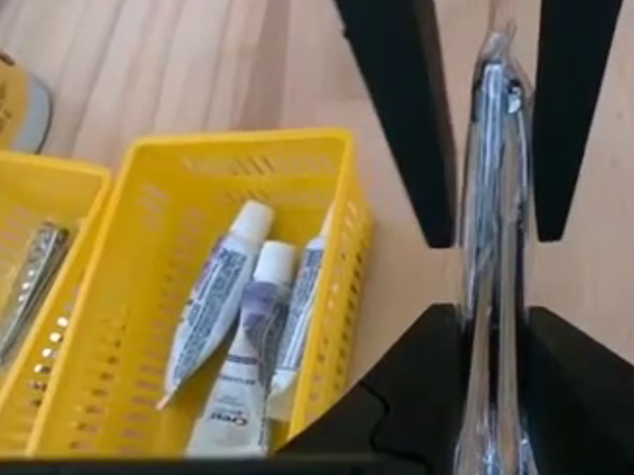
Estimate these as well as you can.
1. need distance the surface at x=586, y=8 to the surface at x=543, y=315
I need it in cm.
~4.7 cm
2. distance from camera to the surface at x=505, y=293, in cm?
~9.8 cm
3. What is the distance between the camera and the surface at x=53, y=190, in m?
~0.348 m
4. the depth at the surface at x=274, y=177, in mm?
~293 mm
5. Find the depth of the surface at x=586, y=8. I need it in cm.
~8.3 cm
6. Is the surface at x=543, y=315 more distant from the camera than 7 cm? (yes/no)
Yes
